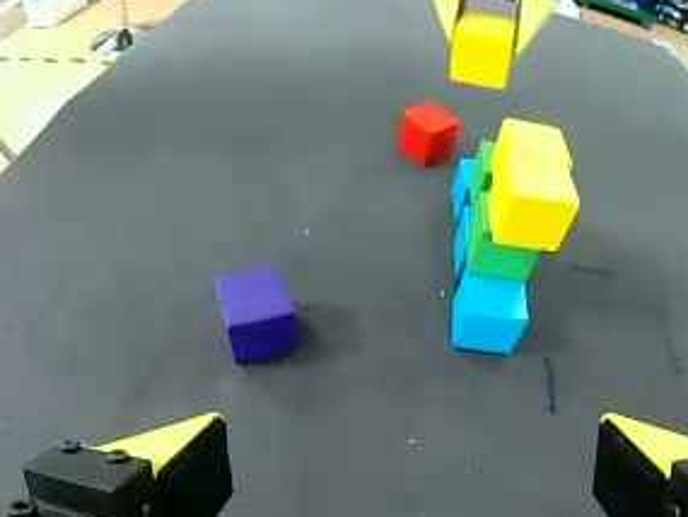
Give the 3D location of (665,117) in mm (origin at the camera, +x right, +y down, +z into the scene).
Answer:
(336, -152, 450)

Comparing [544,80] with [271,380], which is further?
[544,80]

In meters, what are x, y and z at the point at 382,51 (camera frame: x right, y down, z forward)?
(0.033, -0.203, 0.475)

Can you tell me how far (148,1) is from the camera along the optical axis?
258.0 centimetres

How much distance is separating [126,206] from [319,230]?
12.5cm

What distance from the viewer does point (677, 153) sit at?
1.318 ft

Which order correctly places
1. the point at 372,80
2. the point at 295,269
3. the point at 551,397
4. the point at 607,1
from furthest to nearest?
the point at 607,1 → the point at 372,80 → the point at 295,269 → the point at 551,397

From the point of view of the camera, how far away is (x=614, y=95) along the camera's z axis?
1.542ft

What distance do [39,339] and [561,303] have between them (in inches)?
11.26

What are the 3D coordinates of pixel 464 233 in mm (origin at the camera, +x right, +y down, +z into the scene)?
(65, -14, 271)

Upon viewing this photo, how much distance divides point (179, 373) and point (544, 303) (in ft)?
0.642

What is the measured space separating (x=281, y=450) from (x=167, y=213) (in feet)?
0.536

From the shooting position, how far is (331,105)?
396mm

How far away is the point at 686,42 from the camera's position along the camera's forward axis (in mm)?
3065

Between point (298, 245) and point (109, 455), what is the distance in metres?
0.218

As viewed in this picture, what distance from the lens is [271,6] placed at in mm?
546

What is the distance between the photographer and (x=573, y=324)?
25.9 cm

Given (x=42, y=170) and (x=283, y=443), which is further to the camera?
(x=42, y=170)

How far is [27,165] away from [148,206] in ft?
0.407

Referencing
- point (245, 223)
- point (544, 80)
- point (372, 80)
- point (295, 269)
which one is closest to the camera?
point (295, 269)

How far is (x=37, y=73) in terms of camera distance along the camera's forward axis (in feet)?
6.527

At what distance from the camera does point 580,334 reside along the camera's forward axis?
0.254 metres
